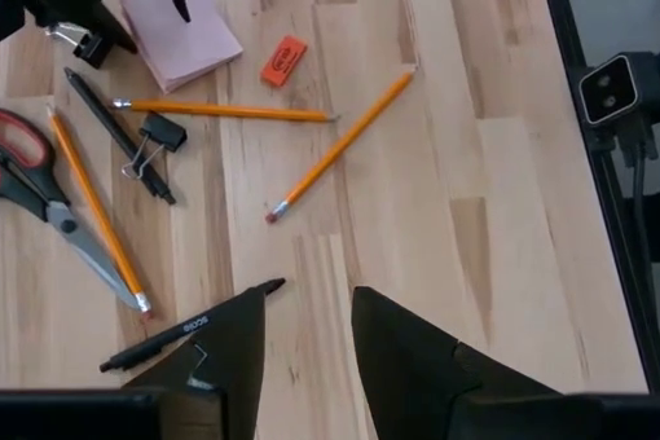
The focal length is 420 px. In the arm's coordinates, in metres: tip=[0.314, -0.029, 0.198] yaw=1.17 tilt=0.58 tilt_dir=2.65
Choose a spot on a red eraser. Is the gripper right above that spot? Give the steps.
Red eraser: at (291, 49)
Going straight down, the gripper lands at: (276, 326)
Error right in the image ≈ 0.013 m
Error up in the image ≈ 0.234 m
Image right, in the arm's axes = (cos(yaw), sin(yaw)) = (cos(1.17), sin(1.17)) = (0.390, 0.921)
Image up, in the arm's axes = (-sin(yaw), cos(yaw)) = (-0.921, 0.390)
Move = error right · image right + error up · image up = 0.013 · (0.390, 0.921) + 0.234 · (-0.921, 0.390) = (-0.210, 0.103) m
Target = tip + move = (0.314, -0.029) + (-0.210, 0.103) = (0.104, 0.074) m
Distance to move = √((-0.210)² + 0.103²) = 0.234 m
Lined up (within 0.02 m)? 0.234 ≥ 0.02, so no
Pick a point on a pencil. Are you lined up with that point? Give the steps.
Pencil: at (400, 84)
Going straight down, the gripper lands at: (276, 326)
Error right in the image ≈ 0.107 m
Error up in the image ≈ 0.205 m
Image right, in the arm's axes = (cos(yaw), sin(yaw)) = (cos(1.17), sin(1.17)) = (0.390, 0.921)
Image up, in the arm's axes = (-sin(yaw), cos(yaw)) = (-0.921, 0.390)
Move = error right · image right + error up · image up = 0.107 · (0.390, 0.921) + 0.205 · (-0.921, 0.390) = (-0.147, 0.178) m
Target = tip + move = (0.314, -0.029) + (-0.147, 0.178) = (0.167, 0.149) m
Distance to move = √((-0.147)² + 0.178²) = 0.231 m
Lined up (within 0.02 m)? 0.231 ≥ 0.02, so no
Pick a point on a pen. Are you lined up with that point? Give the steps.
Pen: at (155, 185)
Going straight down, the gripper lands at: (276, 326)
Error right in the image ≈ -0.095 m
Error up in the image ≈ 0.107 m
Image right, in the arm's axes = (cos(yaw), sin(yaw)) = (cos(1.17), sin(1.17)) = (0.390, 0.921)
Image up, in the arm's axes = (-sin(yaw), cos(yaw)) = (-0.921, 0.390)
Move = error right · image right + error up · image up = -0.095 · (0.390, 0.921) + 0.107 · (-0.921, 0.390) = (-0.136, -0.046) m
Target = tip + move = (0.314, -0.029) + (-0.136, -0.046) = (0.178, -0.075) m
Distance to move = √((-0.136)² + (-0.046)²) = 0.144 m
Lined up (within 0.02 m)? 0.144 ≥ 0.02, so no
